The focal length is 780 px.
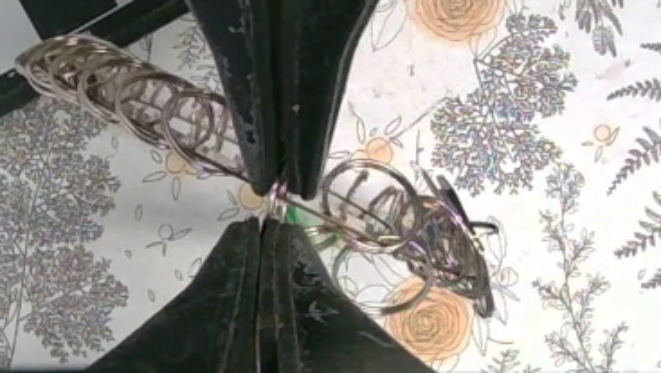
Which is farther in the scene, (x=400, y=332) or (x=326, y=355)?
(x=400, y=332)

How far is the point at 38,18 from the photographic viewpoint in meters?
0.314

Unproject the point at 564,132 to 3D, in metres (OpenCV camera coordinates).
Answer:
(0.106, -0.025, 0.358)

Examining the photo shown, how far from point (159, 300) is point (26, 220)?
0.070 meters

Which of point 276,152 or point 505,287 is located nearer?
point 276,152

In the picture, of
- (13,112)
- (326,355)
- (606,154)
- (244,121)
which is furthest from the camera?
(606,154)

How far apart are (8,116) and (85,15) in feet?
0.202

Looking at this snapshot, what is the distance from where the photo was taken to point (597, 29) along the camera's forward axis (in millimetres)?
354

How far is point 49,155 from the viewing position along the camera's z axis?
33.9 cm

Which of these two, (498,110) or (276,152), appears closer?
(276,152)

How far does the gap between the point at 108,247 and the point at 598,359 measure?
0.231 metres

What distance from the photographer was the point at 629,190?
363mm

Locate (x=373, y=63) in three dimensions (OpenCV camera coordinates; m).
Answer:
(0.019, -0.055, 0.348)

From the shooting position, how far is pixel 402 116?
0.351 metres

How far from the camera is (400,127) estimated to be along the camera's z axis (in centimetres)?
35.2

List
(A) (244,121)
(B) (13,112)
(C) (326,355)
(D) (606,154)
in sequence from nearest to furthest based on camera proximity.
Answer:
1. (C) (326,355)
2. (A) (244,121)
3. (B) (13,112)
4. (D) (606,154)

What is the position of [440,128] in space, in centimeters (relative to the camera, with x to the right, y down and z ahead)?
(4.9, -2.6, 35.3)

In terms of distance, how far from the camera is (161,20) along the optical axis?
318 millimetres

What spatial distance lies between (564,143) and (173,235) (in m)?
0.182

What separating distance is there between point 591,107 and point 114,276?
230 millimetres

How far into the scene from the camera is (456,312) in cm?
36.2

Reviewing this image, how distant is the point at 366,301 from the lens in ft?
1.177

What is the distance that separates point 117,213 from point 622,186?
9.05 inches
